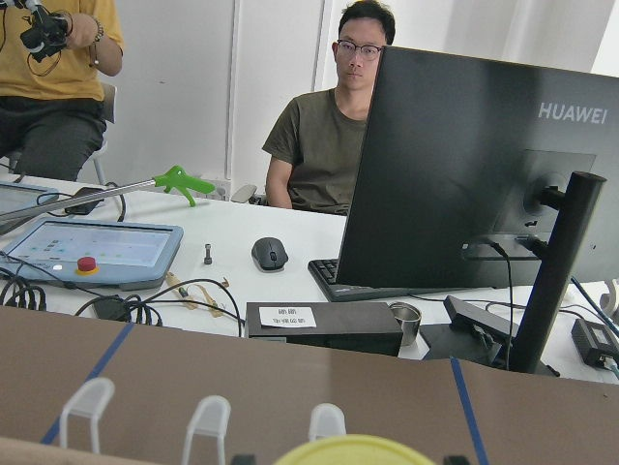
(1) Find the distance between the point at (232, 82) and the camera. No need to be exact.
Solution: 226 cm
(2) How far apart are the point at (151, 193) and the point at (552, 202) in real space, point to point? No need to be exact.
Solution: 97 cm
(3) Quick one: depth of the point at (62, 217)? No need to be exact.
Solution: 101 cm
(4) What's the range from the camera to the point at (552, 202)? No need to be exact.
Solution: 59 cm
(5) For the log: distance between the point at (164, 128) and the point at (160, 38)? No need to be exact.
Solution: 44 cm
(6) Which is farther out, the point at (162, 333) or the point at (151, 193)?
Solution: The point at (151, 193)
